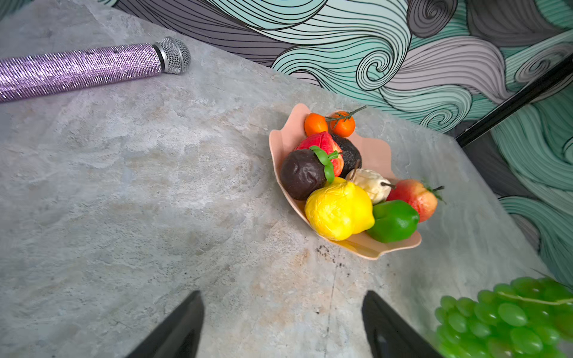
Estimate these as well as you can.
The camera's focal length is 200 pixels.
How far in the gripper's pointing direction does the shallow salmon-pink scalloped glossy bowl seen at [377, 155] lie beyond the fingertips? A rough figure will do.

0.29 meters

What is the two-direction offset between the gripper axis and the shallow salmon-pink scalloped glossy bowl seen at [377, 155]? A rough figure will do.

Right: 0.18 meters, down: 0.04 meters

